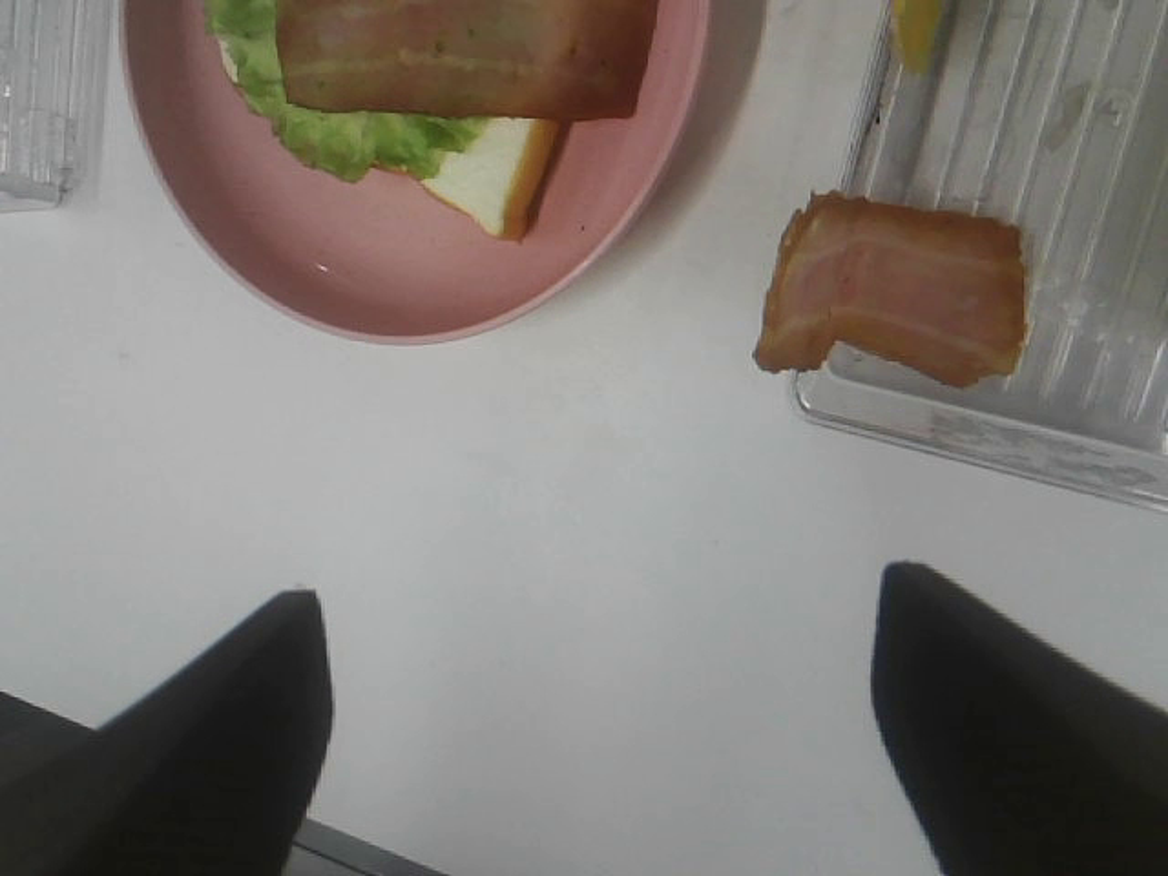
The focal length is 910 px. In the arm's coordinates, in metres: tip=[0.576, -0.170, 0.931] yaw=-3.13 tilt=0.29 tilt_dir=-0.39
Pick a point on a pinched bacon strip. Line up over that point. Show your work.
Pinched bacon strip: pixel (918, 287)
Going straight down, the gripper lands at: (724, 358)
Error right in the image ~ 0.056 m
Error up in the image ~ 0.027 m
Image right, in the arm's axes = (cos(yaw), sin(yaw)) = (cos(-3.13), sin(-3.13)) = (-1.000, -0.012)
Image up, in the arm's axes = (-sin(yaw), cos(yaw)) = (0.012, -1.000)
Move = error right * image right + error up * image up = 0.056 * (-1.000, -0.012) + 0.027 * (0.012, -1.000) = (-0.056, -0.028) m
New position = tip + move = (0.576, -0.170) + (-0.056, -0.028) = (0.520, -0.198) m
Length of the move = sqrt((-0.056)**2 + (-0.028)**2) = 0.063 m
Already lined up (within 0.02 m)? 0.063 >= 0.02, so no
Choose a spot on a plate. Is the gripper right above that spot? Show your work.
Plate: pixel (371, 260)
Going straight down, the gripper lands at: (724, 358)
Error right in the image ~ -0.128 m
Error up in the image ~ 0.027 m
Image right, in the arm's axes = (cos(yaw), sin(yaw)) = (cos(-3.13), sin(-3.13)) = (-1.000, -0.012)
Image up, in the arm's axes = (-sin(yaw), cos(yaw)) = (0.012, -1.000)
Move = error right * image right + error up * image up = -0.128 * (-1.000, -0.012) + 0.027 * (0.012, -1.000) = (0.128, -0.025) m
New position = tip + move = (0.576, -0.170) + (0.128, -0.025) = (0.704, -0.195) m
Length of the move = sqrt(0.128**2 + (-0.025)**2) = 0.130 m
Lined up (within 0.02 m)? 0.130 >= 0.02, so no
